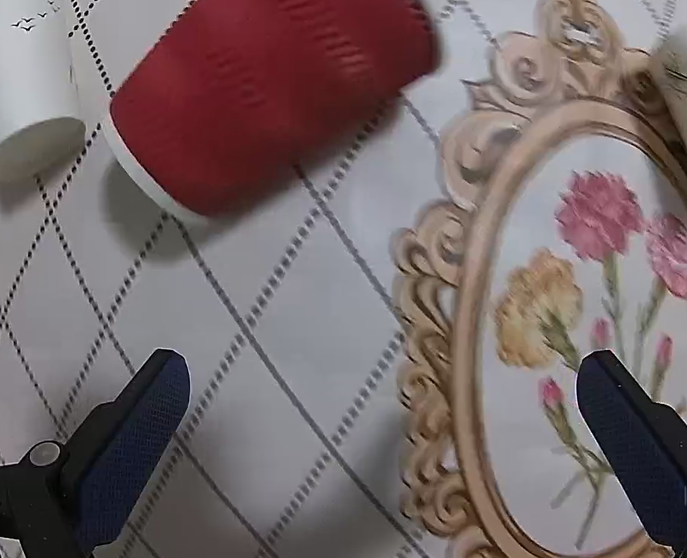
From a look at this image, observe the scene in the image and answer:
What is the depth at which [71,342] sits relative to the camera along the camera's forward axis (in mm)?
193

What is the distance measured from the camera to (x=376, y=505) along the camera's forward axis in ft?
0.633

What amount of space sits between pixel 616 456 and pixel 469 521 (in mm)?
130

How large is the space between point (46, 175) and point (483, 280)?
8.50 inches

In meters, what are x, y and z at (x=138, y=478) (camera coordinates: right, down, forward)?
(-0.045, 0.044, 0.087)

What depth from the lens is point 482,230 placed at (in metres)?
0.194

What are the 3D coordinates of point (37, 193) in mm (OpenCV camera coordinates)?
(-155, -37, 193)

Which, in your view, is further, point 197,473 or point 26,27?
point 197,473

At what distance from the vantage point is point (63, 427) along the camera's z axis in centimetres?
19.2

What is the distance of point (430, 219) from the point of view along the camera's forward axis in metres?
0.194

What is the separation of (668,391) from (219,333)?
8.80 inches

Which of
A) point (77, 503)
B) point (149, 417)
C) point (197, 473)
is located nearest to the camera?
point (77, 503)

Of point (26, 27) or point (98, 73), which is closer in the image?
point (26, 27)

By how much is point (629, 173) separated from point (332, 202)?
14.8cm

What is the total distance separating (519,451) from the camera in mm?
193

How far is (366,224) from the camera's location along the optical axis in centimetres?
19.4

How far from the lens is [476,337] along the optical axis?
0.635 feet

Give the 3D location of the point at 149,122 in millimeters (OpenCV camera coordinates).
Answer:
(-63, -48, 132)

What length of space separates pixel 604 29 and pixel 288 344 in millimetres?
230

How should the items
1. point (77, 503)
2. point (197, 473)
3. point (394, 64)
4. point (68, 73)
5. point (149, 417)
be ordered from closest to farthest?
point (77, 503)
point (149, 417)
point (394, 64)
point (68, 73)
point (197, 473)

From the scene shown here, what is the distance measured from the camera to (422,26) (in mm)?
125

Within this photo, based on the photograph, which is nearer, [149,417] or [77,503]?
[77,503]

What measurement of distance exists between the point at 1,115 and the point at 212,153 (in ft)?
0.331
